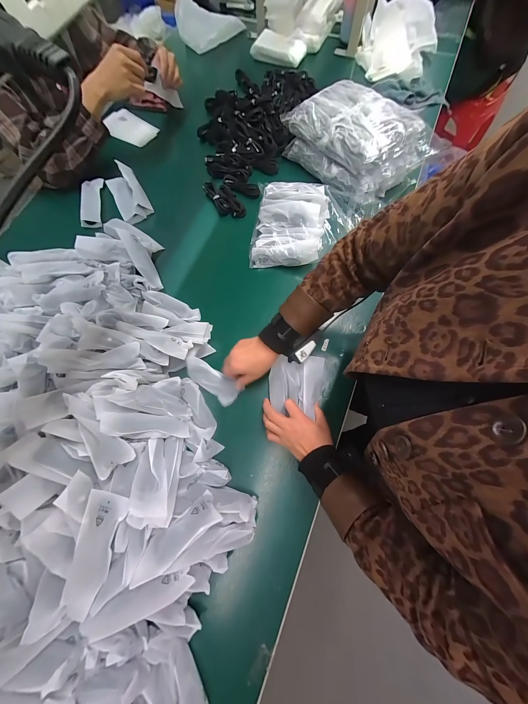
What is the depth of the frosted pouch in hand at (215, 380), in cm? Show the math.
Endpoints: (186, 358), (235, 399)
Physical size: about 13.4 cm
Size in pixels = sqrt((235 - 186)^2 + (399 - 358)^2) = 64 px
Focal length: about 240 px
Depth = focal length * physical size / size in pixels = 240 * 13.4 / 64 = 50.2 cm
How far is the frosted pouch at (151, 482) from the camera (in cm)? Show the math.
Endpoints: (159, 438), (144, 527)
Physical size: about 15.0 cm
Size in pixels = sqrt((159 - 144)^2 + (527 - 438)^2) = 90 px
Depth = focal length * physical size / size in pixels = 240 * 15.0 / 90 = 40.0 cm
